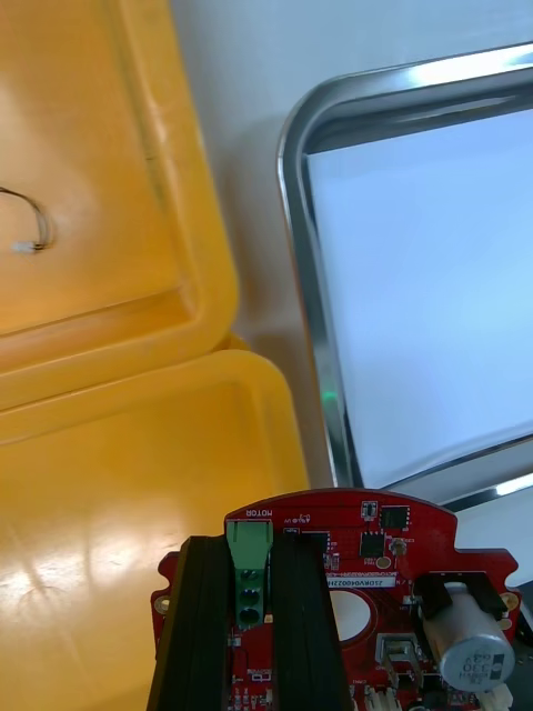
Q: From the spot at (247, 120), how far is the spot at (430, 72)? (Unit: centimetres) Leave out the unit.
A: 9
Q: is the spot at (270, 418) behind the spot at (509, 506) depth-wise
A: no
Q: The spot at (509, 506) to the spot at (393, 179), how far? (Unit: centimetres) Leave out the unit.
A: 26
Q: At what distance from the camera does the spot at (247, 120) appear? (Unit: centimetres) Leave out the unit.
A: 22
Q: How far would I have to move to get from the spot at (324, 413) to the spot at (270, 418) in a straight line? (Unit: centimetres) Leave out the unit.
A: 6
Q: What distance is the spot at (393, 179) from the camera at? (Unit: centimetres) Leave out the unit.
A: 24
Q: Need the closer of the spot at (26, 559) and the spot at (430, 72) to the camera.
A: spot at (430, 72)
